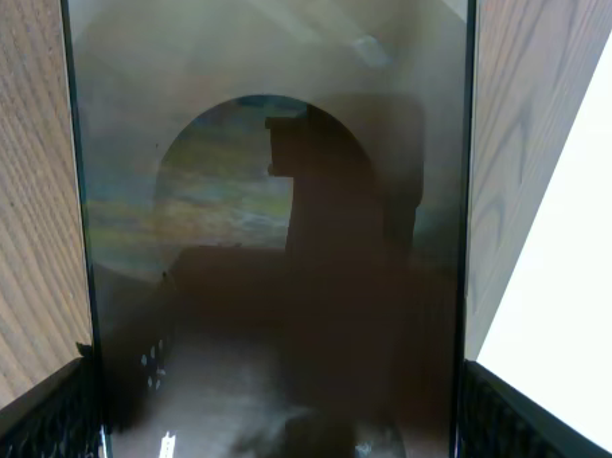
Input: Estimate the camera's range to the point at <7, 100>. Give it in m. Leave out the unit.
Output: 0.15
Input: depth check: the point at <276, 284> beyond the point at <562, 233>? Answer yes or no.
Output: No
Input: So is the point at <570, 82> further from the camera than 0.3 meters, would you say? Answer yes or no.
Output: Yes
